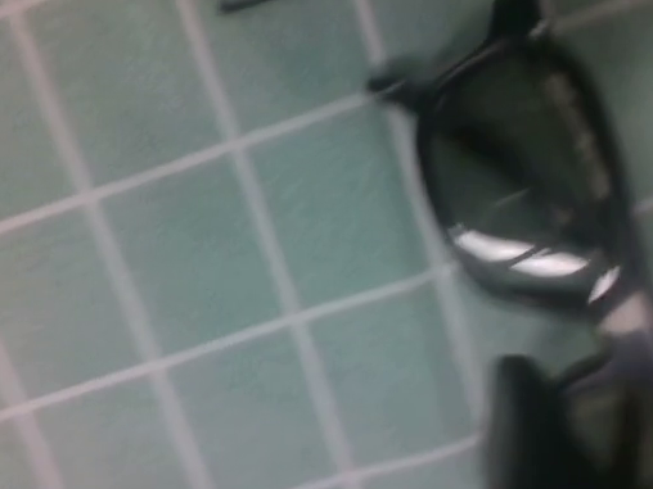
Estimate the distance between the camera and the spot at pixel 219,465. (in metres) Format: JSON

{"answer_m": 0.215}

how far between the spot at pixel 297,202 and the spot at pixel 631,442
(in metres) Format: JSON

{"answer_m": 0.112}

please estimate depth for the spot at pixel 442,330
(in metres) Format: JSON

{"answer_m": 0.206}

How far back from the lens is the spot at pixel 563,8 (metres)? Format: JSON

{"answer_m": 0.188}

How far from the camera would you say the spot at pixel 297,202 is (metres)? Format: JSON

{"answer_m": 0.199}

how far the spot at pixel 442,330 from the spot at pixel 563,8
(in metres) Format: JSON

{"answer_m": 0.084}

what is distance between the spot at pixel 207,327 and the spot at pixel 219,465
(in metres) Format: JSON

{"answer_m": 0.040}

